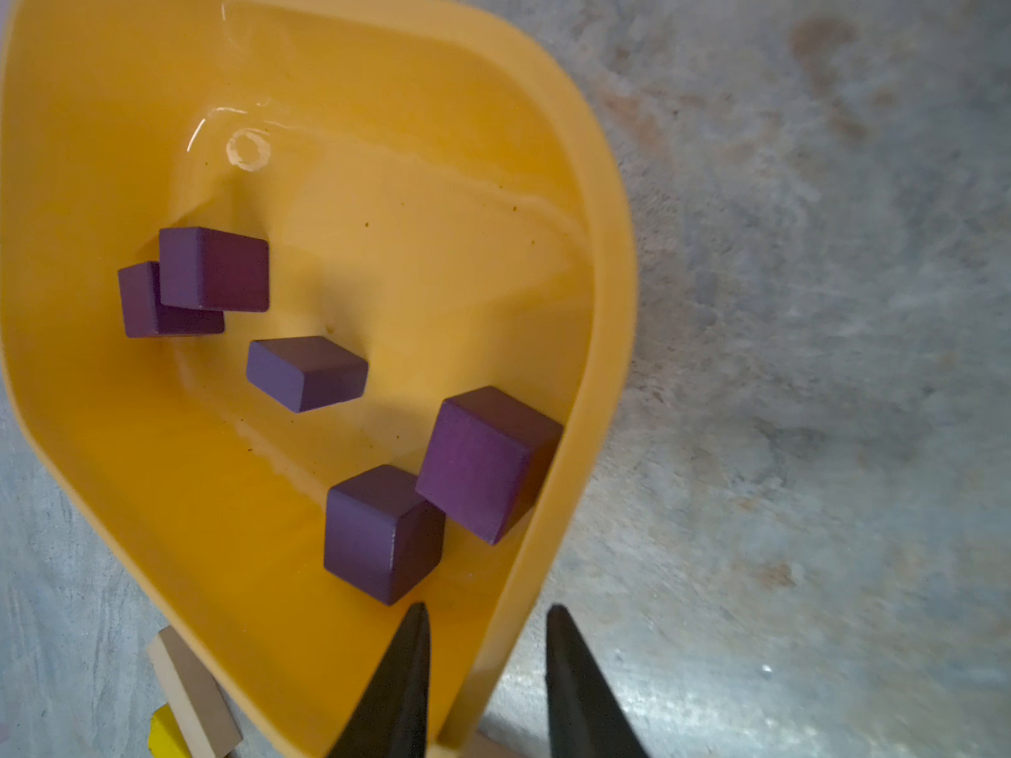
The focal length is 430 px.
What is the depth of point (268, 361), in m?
0.152
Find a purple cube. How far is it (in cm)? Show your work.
Location: (493, 445)
Edges: (451, 518), (517, 401)
Apparent size = √((517 − 451)² + (518 − 401)²) = 134 px
Real size ≈ 3.6 cm
Distance = focal length × real size / apparent size = 430 × 3.6 / 134 = 11.6 cm
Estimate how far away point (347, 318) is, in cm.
16.7
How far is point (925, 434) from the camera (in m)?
0.088
